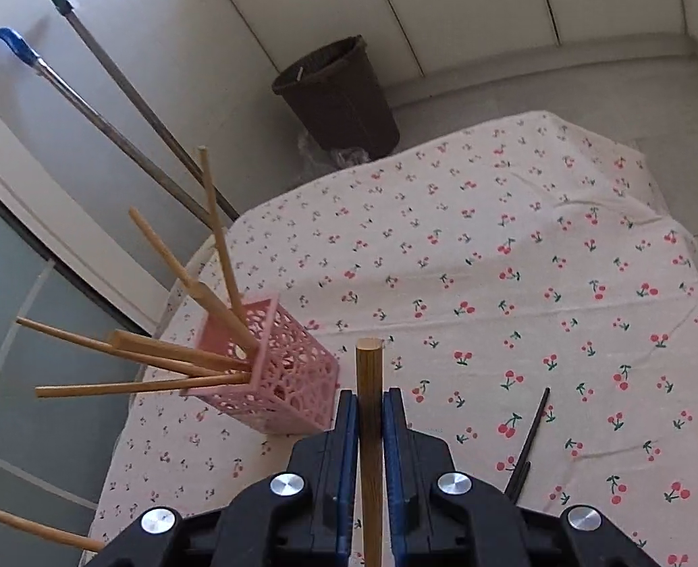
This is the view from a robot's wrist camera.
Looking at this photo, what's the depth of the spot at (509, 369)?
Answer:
around 28.2 centimeters
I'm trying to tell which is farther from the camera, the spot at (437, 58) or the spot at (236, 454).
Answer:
the spot at (437, 58)
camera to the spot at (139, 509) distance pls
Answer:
around 35.7 centimeters
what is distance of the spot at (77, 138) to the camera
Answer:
around 57.6 centimeters
